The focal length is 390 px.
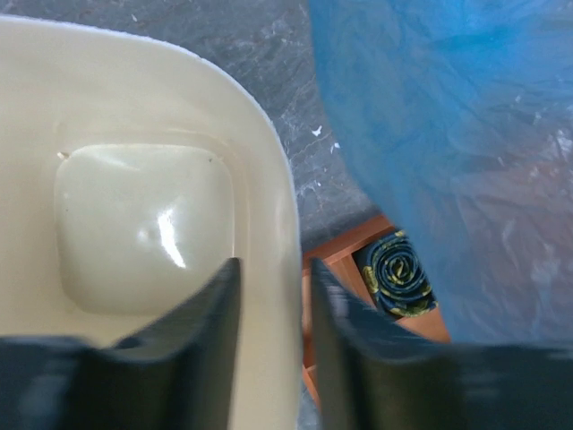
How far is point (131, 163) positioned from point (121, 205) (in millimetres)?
23

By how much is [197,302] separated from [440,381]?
0.072 metres

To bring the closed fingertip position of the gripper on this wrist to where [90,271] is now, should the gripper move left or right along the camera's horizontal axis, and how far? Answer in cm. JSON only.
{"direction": "left", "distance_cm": 10.2}

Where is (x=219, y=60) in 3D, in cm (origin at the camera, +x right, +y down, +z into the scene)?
(-6.3, -14.6, 36.3)

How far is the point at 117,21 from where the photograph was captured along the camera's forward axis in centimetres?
34.6

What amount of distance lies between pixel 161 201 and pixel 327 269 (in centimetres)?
11.3

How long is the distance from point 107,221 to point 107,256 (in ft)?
0.063

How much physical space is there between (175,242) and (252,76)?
0.723 ft

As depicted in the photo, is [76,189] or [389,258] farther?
[389,258]

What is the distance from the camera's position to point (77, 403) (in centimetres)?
3.3

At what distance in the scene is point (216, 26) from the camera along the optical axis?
1.177 feet

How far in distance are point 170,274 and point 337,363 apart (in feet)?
0.500

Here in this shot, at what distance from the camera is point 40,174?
194 millimetres

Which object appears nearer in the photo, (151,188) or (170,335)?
(170,335)

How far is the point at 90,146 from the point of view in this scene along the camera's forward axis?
7.81 inches

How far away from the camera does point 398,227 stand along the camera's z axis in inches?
13.98

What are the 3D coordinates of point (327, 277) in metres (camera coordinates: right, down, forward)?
(0.012, 0.019, 0.119)

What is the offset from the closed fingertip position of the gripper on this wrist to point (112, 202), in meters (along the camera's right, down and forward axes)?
(-0.088, -0.026, 0.055)

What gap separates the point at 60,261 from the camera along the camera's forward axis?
20.6 centimetres

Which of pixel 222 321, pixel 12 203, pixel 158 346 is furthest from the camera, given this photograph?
pixel 12 203

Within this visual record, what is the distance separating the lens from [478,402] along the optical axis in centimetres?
3.0

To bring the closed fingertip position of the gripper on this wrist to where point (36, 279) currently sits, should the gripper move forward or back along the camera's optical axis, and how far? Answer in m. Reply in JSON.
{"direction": "forward", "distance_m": 0.048}

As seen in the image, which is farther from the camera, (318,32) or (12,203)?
(318,32)

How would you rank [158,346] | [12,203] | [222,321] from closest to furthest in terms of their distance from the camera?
[158,346]
[222,321]
[12,203]

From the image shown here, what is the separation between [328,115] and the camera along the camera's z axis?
0.383 m

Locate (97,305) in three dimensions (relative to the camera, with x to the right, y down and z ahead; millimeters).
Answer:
(-104, 50, 210)

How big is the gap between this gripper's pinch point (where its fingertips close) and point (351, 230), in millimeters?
255
